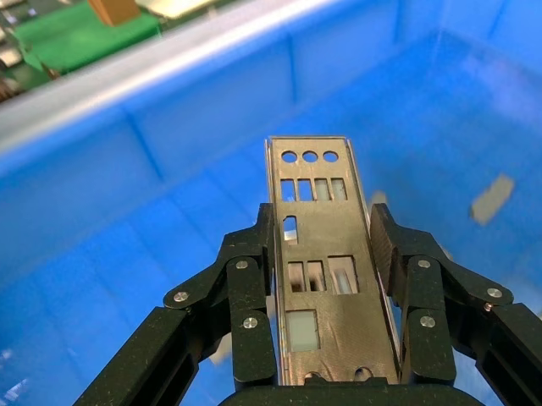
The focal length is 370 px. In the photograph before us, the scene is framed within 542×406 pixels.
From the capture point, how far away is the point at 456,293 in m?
0.11

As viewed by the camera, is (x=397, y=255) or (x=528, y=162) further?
(x=528, y=162)

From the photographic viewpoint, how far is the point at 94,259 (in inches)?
12.17

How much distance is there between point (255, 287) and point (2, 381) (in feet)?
0.81

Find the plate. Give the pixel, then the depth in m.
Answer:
[318,237], 0.168 m

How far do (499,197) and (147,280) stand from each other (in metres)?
0.30

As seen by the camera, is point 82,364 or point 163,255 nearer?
point 82,364

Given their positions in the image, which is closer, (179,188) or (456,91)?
(179,188)

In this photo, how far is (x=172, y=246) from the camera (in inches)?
12.13

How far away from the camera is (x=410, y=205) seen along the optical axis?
0.32m

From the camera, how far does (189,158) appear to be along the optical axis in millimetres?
341

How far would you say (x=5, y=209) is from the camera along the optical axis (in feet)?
0.86

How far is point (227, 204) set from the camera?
0.33m

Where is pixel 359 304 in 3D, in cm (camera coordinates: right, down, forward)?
(3.6, 4.1, 14.7)

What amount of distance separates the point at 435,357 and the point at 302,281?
0.251ft

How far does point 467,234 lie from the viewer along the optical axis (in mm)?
291

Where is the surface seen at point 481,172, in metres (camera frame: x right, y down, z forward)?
(0.195, -0.028, 0.327)

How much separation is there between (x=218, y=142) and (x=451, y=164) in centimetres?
22.2
